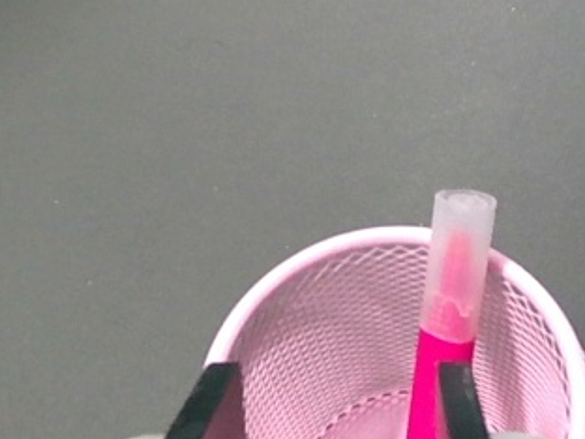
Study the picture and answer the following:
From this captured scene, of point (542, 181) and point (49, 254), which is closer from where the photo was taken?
point (542, 181)

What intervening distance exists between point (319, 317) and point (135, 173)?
178 mm

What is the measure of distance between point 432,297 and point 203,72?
0.246 metres

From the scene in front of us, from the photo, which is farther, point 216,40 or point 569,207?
point 216,40

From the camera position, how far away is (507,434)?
132 millimetres

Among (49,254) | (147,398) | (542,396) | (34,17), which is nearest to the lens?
(542,396)

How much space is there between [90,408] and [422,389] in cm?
14.9

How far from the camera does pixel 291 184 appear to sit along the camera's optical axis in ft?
1.108

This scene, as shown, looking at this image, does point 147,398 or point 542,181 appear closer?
point 147,398

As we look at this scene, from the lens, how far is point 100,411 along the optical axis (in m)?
0.287

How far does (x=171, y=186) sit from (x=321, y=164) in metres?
0.071

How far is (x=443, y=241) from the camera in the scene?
18.6cm

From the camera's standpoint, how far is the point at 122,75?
0.406 meters

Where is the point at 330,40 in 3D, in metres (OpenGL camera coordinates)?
(0.021, 0.099, -0.395)

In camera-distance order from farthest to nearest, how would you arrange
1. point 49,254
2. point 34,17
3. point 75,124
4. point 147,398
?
point 34,17 → point 75,124 → point 49,254 → point 147,398

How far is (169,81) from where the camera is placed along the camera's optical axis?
1.303 ft

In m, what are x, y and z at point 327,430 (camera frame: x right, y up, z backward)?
(0.012, -0.071, -0.251)

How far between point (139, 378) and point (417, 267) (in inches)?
5.45

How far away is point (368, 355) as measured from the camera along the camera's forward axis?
0.233 meters

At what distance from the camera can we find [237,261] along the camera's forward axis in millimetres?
317

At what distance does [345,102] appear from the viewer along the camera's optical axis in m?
0.365

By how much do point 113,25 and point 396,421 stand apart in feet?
0.966

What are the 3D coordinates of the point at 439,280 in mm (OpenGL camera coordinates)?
(38, -16, -186)
